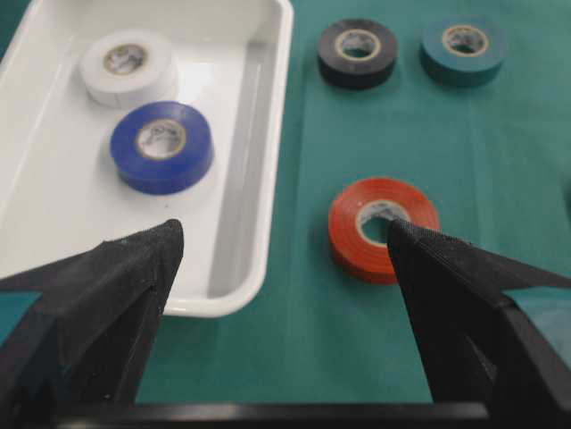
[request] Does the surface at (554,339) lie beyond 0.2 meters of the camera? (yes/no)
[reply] no
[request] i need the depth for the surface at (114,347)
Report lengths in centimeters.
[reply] about 13.3 centimeters
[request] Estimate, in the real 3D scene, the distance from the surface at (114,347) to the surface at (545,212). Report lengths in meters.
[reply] about 0.358 meters
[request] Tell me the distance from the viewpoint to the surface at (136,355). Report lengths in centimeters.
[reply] about 13.2 centimeters
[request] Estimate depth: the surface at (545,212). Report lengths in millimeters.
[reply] about 406 millimeters
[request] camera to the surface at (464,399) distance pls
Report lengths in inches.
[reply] about 4.8 inches
